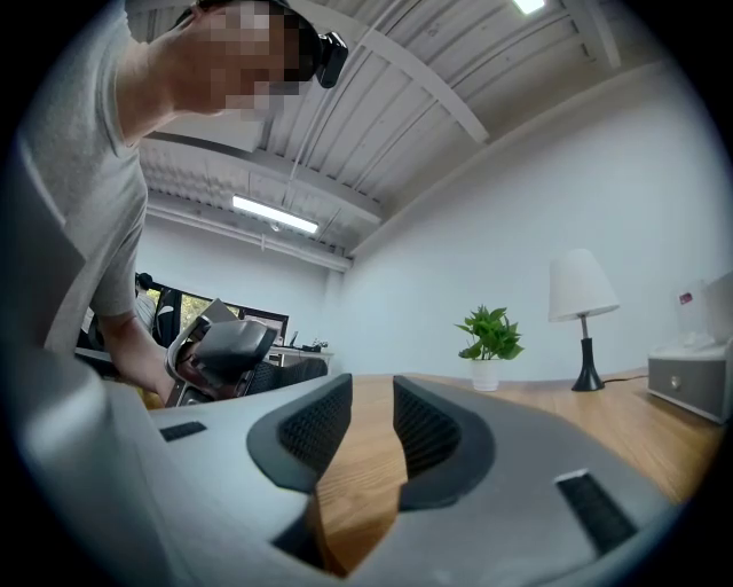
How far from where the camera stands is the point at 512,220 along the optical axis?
103.8 centimetres

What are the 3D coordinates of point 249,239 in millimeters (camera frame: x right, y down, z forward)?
(-2118, -941, 2686)

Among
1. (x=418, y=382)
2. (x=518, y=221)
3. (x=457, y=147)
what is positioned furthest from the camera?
(x=457, y=147)

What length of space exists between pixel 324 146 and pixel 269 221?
190.7 centimetres

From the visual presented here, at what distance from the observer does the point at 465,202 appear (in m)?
1.436

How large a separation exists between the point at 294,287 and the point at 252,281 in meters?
0.860

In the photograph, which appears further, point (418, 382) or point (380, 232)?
point (380, 232)

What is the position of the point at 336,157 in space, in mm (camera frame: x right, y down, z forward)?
(-392, -1678, 1841)

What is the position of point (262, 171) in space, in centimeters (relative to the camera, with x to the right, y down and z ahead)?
(-131.0, -150.6, 172.3)

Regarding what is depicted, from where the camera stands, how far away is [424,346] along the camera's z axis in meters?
1.548

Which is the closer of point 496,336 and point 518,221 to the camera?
point 496,336

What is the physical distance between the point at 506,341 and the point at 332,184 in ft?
8.334

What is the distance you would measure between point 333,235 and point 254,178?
1763 millimetres

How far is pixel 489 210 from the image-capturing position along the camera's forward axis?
121.3cm

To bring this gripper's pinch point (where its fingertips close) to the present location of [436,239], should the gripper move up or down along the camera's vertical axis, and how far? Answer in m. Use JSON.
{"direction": "up", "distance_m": 0.596}

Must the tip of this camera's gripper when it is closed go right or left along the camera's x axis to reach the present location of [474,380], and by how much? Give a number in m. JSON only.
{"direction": "right", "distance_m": 0.355}

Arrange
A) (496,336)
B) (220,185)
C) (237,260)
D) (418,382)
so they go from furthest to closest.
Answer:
1. (237,260)
2. (220,185)
3. (496,336)
4. (418,382)

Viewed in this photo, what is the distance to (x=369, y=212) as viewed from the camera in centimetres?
240.4

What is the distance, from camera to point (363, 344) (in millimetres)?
2422

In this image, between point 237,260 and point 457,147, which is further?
point 237,260

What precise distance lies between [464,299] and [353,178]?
2.076m

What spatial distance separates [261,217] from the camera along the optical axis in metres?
2.835

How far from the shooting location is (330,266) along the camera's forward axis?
3.438 metres

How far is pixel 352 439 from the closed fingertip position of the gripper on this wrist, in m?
0.175

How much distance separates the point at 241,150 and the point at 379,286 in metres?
2.559

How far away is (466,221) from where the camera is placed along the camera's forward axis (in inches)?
55.18

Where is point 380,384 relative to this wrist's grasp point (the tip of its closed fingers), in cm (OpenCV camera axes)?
(5.6, 29.1, 48.9)
